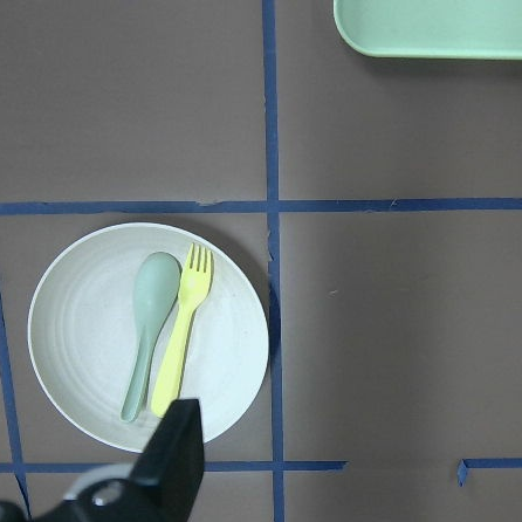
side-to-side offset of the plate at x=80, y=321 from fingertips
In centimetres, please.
22.9 cm to the left or so.

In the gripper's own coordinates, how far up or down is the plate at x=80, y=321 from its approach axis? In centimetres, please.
Shift 6.1 cm down.

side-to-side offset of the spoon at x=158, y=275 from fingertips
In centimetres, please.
15.6 cm to the left or so.

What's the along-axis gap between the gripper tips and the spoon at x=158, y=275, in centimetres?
Estimated 29.1 cm.

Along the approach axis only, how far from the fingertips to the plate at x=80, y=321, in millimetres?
Roughly 299 mm ahead of the tips.

